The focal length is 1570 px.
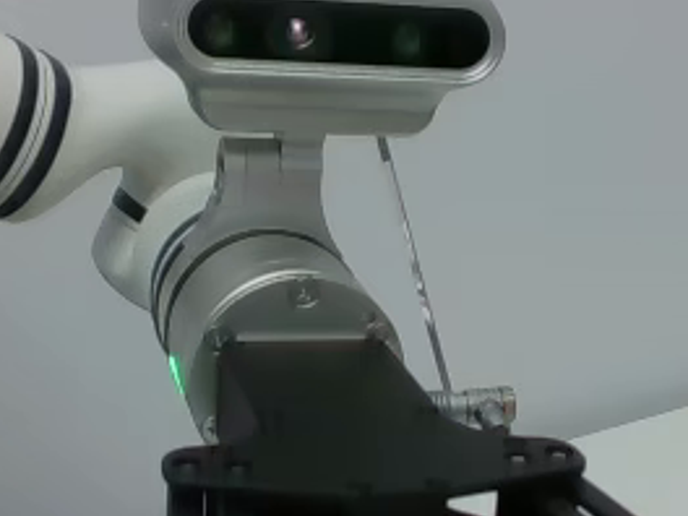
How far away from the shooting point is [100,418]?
0.841m

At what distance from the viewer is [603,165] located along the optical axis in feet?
2.745

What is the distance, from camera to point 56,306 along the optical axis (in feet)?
2.733

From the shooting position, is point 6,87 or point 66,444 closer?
point 6,87

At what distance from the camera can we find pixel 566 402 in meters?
0.850

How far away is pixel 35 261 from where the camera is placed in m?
0.830

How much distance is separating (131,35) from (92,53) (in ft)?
0.072

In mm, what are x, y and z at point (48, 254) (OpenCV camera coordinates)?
(-154, -2, 830)

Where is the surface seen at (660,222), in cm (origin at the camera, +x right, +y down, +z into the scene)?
(17.0, -1.9, 84.1)

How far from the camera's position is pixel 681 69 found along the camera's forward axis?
0.833m

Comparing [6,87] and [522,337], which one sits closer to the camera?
[6,87]

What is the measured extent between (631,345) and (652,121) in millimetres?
121

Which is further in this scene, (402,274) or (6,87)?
(402,274)

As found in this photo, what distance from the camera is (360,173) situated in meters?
0.833

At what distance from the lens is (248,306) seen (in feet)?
1.464

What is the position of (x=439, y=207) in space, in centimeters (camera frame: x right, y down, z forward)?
(5.0, -2.7, 83.6)

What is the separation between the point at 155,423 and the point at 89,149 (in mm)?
314

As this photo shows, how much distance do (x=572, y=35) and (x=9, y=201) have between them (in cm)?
37.9

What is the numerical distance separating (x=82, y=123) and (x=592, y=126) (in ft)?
1.185

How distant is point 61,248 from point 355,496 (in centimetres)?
50.5

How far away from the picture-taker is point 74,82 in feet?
1.824
